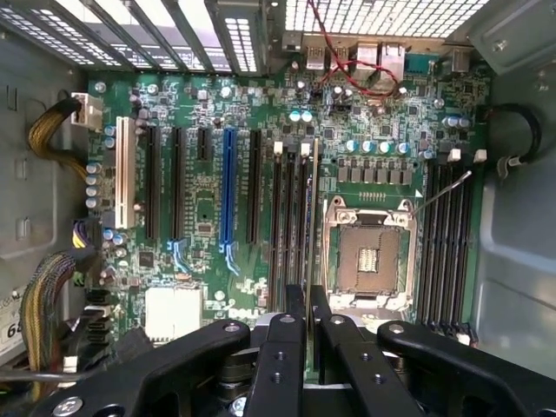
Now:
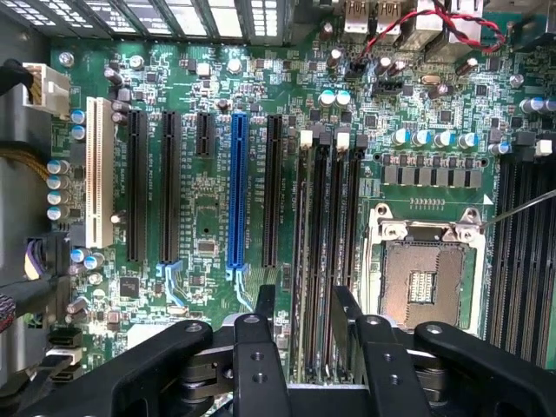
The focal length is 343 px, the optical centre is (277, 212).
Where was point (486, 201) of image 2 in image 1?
[417, 195]
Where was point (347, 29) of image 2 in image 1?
[308, 67]
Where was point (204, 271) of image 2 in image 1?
[203, 247]
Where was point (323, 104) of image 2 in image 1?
[292, 121]
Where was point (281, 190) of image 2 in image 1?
[260, 186]
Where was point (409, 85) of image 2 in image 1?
[358, 106]
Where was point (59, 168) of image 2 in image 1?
[95, 169]
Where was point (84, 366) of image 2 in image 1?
[112, 319]
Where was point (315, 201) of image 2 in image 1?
[287, 194]
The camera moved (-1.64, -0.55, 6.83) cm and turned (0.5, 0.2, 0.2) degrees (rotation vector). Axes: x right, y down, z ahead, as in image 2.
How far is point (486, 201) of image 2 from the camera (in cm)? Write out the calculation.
In image 1: (417, 195)
Lens distortion: small
Corrected for the turn = (417, 195) rotated by (-0.5, -0.2, -0.2) degrees = (415, 198)
Shift in x = 415 - 486 = -71 px
Pixels from centre = 415 - 277 = 138 px
Depth = (focal length · move right - pixels from centre · move ahead) / shift = (343 · (-1.64) - 138 · 6.83) / (-71) = (-562.52 - 942.54) / (-71) = -1505.06 / (-71) = 21.2 cm
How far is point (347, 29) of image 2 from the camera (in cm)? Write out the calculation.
In image 1: (308, 67)
Lens distortion: small
Corrected for the turn = (308, 67) rotated by (-0.5, -0.2, -0.2) degrees = (306, 70)
Shift in x = 306 - 347 = -41 px
Pixels from centre = 306 - 277 = 29 px
Depth = (focal length · move right - pixels from centre · move ahead) / shift = (343 · (-1.64) - 29 · 6.83) / (-41) = (-562.52 - 198.07) / (-41) = -760.59 / (-41) = 18.6 cm
